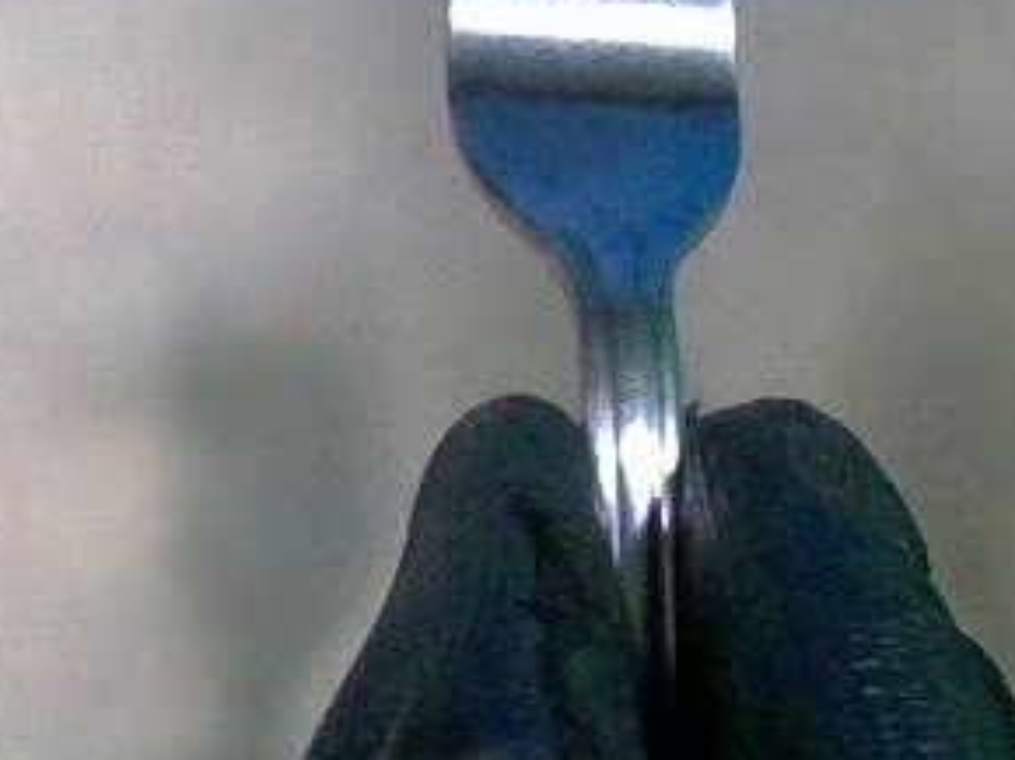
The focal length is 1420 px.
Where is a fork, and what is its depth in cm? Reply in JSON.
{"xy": [593, 36], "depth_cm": 12.1}
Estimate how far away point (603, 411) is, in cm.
10.0
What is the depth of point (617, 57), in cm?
12.0
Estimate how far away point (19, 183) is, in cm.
22.5
